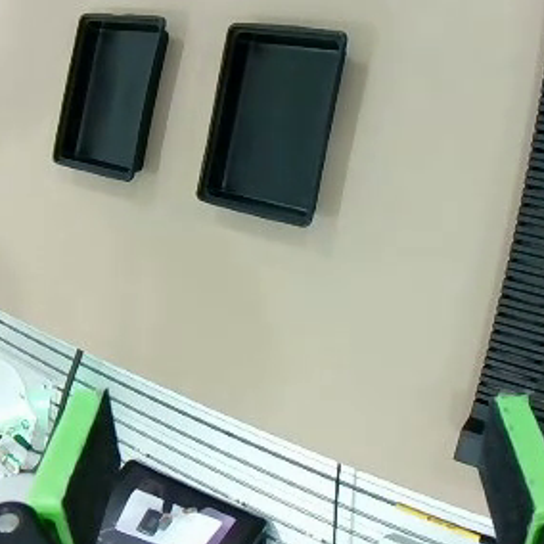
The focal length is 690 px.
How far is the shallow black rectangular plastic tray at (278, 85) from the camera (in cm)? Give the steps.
True size ≈ 18.9 cm
Edges: (253, 213), (289, 27)
Apparent size = sqrt((289 - 253)^2 + (213 - 27)^2) = 189 px
Distance = focal length * true size / apparent size = 690 * 18.9 / 189 = 69.0 cm
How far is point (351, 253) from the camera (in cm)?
65.7
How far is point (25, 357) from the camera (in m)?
1.074
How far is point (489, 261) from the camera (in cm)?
59.1
